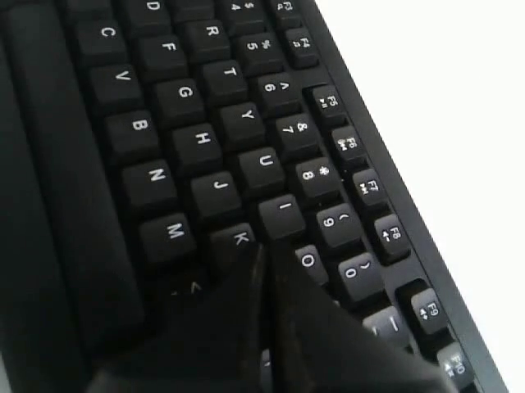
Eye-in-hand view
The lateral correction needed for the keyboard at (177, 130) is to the left.
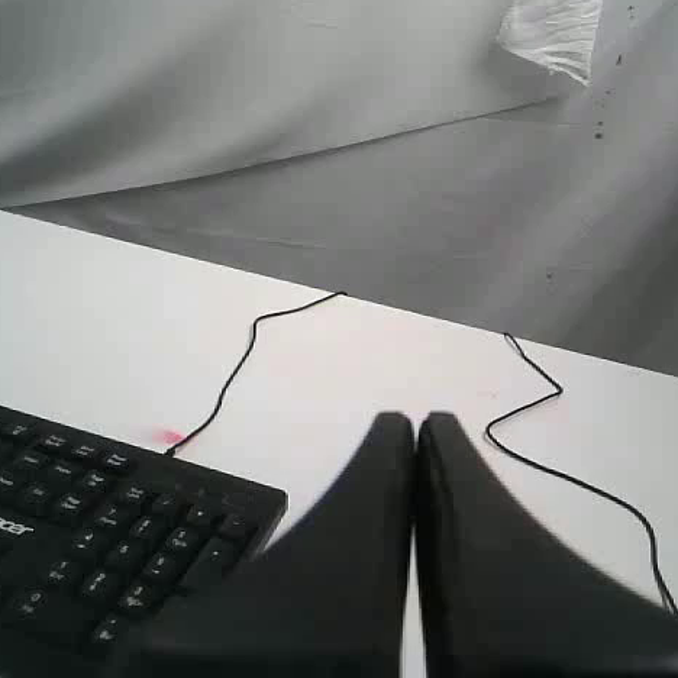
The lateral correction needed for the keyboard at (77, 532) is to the left.
